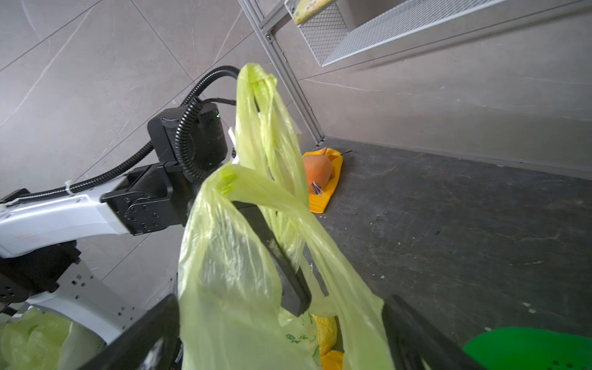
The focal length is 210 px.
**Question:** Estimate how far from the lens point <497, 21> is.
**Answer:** The depth is 28.6 cm.

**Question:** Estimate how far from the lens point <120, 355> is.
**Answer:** The depth is 6.2 cm.

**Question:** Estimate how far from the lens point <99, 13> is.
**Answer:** The depth is 52.6 cm.

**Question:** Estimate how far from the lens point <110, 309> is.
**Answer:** The depth is 40.2 cm.

